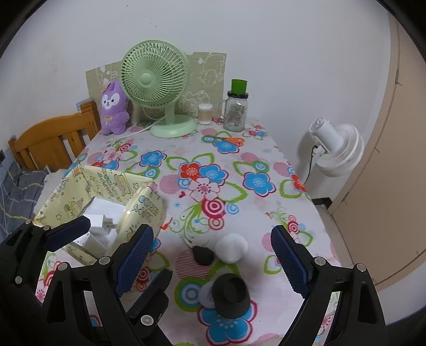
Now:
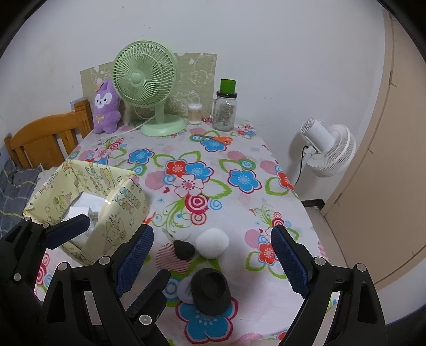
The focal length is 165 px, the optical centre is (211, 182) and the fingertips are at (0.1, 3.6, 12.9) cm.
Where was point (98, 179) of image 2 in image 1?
[112, 185]
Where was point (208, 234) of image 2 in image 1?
[226, 238]
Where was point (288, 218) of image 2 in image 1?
[302, 221]
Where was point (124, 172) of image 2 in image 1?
[140, 179]
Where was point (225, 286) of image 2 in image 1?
[245, 291]
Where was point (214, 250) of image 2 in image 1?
[234, 255]
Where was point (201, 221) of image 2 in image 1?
[219, 225]
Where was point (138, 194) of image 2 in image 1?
[156, 201]
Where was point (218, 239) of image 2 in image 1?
[236, 244]
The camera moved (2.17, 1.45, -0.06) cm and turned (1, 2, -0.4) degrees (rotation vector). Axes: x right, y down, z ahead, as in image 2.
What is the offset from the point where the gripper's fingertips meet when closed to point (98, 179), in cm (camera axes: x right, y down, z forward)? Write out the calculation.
Same point in image 1: (112, 185)
Lens distortion: too large to triangulate
Depth by eye ~ 25.5 cm
Right of the camera ~ -21.2 cm
Down from the camera ~ -0.5 cm
From the fingertips = (right, down, depth) - fingertips = (-21.2, -0.5, 25.5) - (0.1, 3.6, 12.9) = (-21.3, -4.1, 12.6) cm
Is that point where the fingertips would close? no
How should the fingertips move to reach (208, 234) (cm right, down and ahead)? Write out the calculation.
Same point in image 1: (226, 238)
Lens distortion: too large to triangulate
Depth by eye ~ 25.1 cm
Right of the camera ~ -0.5 cm
Down from the camera ~ 8.2 cm
From the fingertips = (right, down, depth) - fingertips = (-0.5, 8.2, 25.1) - (0.1, 3.6, 12.9) = (-0.6, 4.6, 12.2) cm
Is that point where the fingertips would close? no
